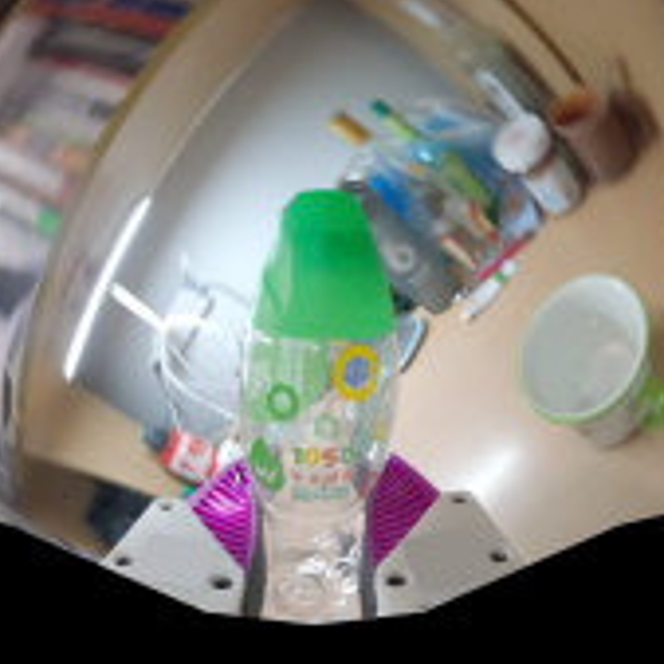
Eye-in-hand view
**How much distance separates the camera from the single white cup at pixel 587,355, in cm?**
20.9

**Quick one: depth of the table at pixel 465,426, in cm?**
32.5

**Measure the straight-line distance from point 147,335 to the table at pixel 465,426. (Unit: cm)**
68.9

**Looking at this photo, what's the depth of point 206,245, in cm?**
66.0

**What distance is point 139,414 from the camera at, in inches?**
31.4

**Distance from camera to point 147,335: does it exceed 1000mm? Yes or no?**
no

